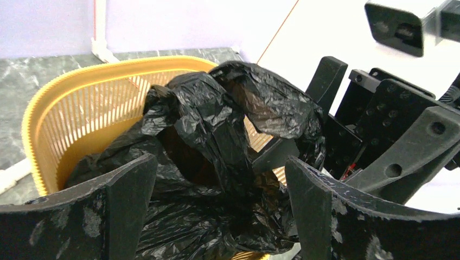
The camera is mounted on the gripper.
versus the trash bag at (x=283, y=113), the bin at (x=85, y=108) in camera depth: farther
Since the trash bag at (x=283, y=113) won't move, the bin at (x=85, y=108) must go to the right in the image to meet it.
